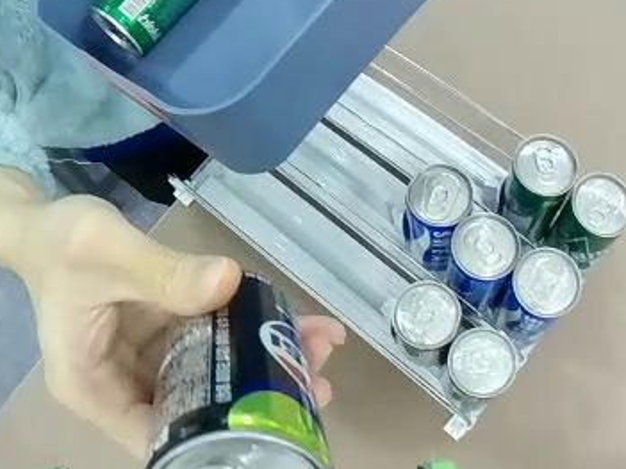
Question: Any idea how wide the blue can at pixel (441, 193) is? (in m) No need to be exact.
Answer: I'd estimate 0.04 m.

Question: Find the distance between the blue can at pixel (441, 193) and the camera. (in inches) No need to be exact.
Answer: Estimated at 19 in.

